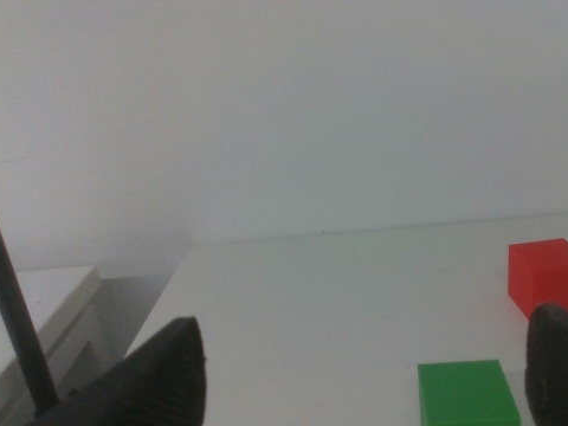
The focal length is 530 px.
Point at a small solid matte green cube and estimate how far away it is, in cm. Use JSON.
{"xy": [466, 398], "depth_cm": 30.9}
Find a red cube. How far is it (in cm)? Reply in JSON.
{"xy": [550, 268], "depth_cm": 43.9}
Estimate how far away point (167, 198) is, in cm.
65.3
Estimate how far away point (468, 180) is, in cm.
64.6
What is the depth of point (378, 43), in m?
0.588
